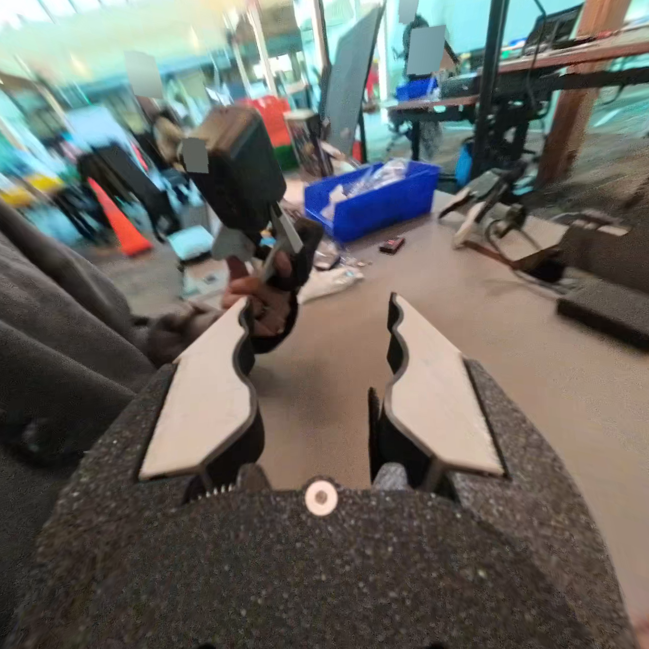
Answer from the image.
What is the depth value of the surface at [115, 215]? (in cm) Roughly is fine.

288 cm.

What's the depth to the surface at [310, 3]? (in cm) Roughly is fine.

367 cm.

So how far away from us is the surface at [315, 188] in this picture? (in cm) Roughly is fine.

75 cm.

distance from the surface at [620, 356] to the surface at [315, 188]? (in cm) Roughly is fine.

71 cm.

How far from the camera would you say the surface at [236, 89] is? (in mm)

4160 mm.

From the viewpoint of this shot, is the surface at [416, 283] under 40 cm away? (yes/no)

No.

